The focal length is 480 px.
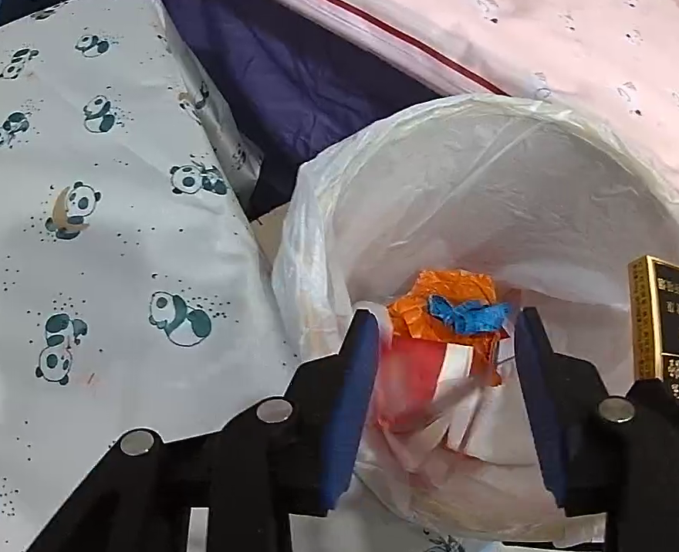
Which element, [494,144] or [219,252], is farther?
[494,144]

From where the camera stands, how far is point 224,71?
0.650 meters

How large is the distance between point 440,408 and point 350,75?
0.391m

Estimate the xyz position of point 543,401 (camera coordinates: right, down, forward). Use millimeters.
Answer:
(39, 26, 87)

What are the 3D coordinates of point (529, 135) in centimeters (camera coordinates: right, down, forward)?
(11.8, -8.7, 27.0)

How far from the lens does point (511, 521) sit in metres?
0.177

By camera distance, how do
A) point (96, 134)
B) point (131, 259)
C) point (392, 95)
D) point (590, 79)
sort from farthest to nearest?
1. point (392, 95)
2. point (590, 79)
3. point (96, 134)
4. point (131, 259)

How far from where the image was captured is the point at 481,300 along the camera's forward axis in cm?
39.0

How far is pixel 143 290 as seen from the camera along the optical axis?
0.709 ft

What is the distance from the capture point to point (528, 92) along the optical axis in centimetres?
26.5

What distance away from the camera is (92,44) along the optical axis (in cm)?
28.8

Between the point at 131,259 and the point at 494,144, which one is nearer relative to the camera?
the point at 131,259

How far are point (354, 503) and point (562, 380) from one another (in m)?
0.127

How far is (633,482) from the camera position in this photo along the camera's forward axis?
5.7cm

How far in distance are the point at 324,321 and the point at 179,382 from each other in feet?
0.234

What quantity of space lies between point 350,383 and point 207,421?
120 mm

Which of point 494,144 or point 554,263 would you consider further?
point 554,263

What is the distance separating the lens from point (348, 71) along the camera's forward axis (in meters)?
0.524

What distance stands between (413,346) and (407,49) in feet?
0.723

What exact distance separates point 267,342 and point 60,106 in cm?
20.7

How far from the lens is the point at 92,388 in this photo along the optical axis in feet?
0.633

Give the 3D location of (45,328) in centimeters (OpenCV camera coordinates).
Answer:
(-14.7, 3.2, 20.2)

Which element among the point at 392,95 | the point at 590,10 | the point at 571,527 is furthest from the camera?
the point at 392,95
